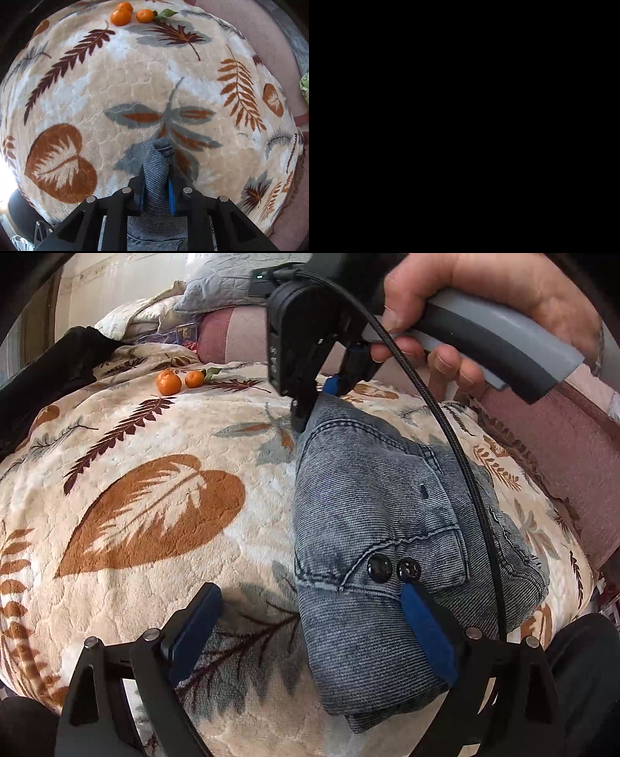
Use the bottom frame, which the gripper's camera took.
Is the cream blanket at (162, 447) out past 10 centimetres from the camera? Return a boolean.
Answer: true
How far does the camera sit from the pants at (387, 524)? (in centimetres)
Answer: approximately 11.9 centimetres
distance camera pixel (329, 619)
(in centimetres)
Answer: approximately 9.8 centimetres
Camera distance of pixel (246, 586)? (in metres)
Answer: approximately 0.123 metres
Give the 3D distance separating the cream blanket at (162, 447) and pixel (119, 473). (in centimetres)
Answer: approximately 5.4 centimetres
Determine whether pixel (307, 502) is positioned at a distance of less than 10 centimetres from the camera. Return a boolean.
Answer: false
